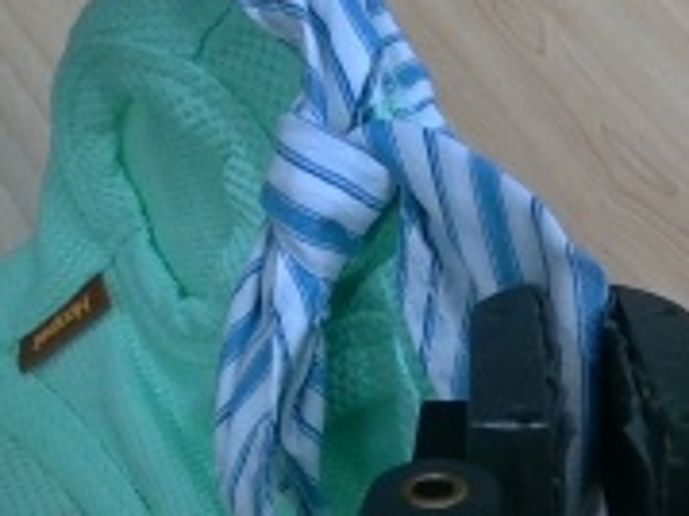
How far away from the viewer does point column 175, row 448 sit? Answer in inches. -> 8.3 inches
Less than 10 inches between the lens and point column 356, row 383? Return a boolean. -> true
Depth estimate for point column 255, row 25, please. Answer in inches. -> 5.5 inches
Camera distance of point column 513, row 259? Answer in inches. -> 3.7 inches
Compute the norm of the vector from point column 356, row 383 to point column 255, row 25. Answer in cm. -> 6.4 centimetres
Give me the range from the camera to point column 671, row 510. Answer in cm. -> 7.0 centimetres
